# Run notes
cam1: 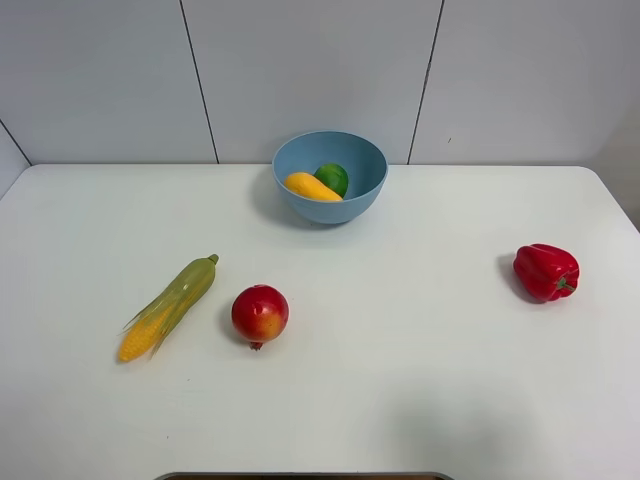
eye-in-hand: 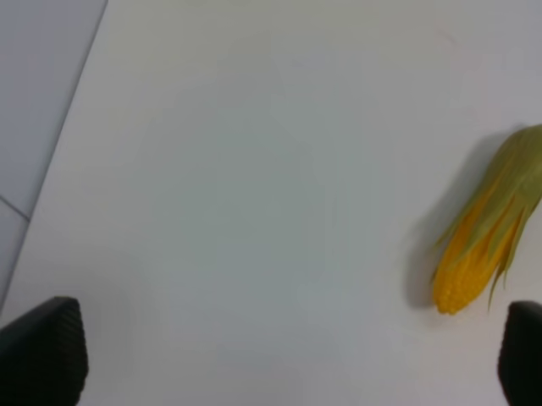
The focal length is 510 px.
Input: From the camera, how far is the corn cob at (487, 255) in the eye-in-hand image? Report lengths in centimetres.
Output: 39.3 centimetres
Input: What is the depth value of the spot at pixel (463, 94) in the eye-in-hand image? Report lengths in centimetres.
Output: 50.3 centimetres
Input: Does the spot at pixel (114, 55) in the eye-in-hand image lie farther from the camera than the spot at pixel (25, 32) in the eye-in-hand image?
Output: yep
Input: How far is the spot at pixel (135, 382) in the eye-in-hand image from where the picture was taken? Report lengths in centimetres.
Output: 41.1 centimetres
